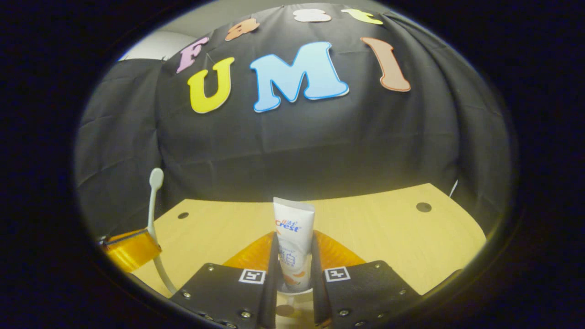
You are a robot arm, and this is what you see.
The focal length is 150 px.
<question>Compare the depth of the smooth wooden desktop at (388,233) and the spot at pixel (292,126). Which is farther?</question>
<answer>The spot at pixel (292,126).</answer>
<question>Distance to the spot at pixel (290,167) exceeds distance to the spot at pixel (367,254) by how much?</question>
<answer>31.5 cm.</answer>
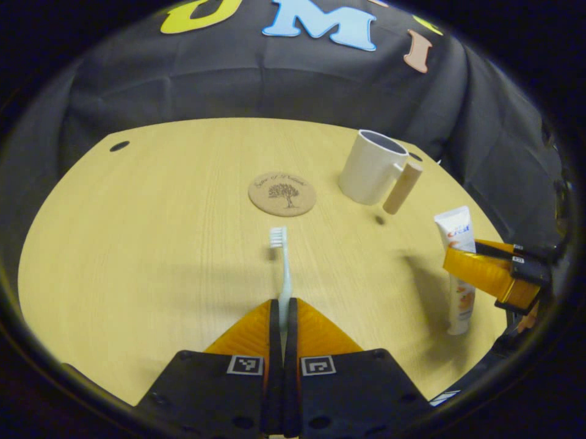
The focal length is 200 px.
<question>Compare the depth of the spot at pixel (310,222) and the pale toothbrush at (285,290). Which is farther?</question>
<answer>The spot at pixel (310,222).</answer>
